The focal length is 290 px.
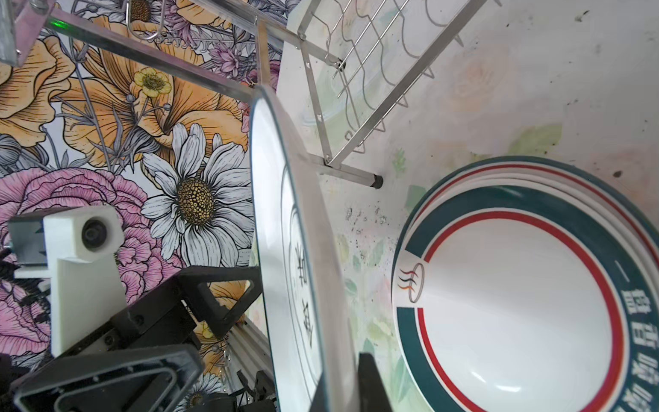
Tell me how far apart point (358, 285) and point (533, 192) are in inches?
9.25

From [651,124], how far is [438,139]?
0.524 ft

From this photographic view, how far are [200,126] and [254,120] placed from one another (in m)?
0.632

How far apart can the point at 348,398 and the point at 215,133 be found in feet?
2.454

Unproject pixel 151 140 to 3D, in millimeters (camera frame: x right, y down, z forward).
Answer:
(-387, -133, 657)

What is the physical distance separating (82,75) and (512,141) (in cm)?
75.2

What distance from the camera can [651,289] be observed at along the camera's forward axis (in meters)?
0.135

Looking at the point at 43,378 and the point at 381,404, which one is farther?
the point at 43,378

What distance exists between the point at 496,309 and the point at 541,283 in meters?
0.039

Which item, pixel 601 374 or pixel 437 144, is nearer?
pixel 601 374

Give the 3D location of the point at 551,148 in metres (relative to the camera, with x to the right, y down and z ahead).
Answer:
(0.173, -0.041, 0.212)

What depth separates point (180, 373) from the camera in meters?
0.157

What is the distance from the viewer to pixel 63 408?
0.494ft

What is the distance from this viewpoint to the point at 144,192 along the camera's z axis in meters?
0.652

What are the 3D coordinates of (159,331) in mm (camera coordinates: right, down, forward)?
(-127, 88, 225)

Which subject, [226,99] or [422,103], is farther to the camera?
[226,99]

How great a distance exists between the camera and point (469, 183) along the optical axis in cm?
22.5

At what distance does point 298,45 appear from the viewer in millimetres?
436

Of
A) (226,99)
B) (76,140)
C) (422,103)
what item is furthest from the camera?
(226,99)

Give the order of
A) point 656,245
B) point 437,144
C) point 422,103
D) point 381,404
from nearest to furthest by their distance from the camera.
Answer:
point 381,404 < point 656,245 < point 437,144 < point 422,103

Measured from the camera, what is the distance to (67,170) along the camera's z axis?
58.5cm

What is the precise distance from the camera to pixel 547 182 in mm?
183

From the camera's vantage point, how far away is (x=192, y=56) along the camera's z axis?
0.698 meters
